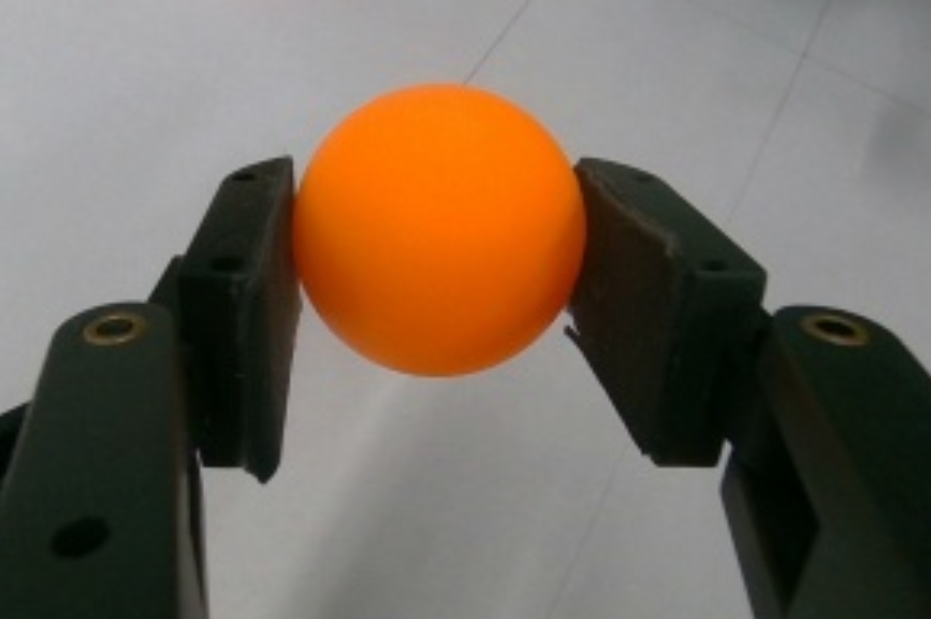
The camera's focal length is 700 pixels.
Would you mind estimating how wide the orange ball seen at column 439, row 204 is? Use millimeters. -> A grasp on the orange ball seen at column 439, row 204 requires a jaw opening of about 42 mm.
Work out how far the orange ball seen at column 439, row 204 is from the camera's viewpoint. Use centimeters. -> The depth of the orange ball seen at column 439, row 204 is 9.3 cm.
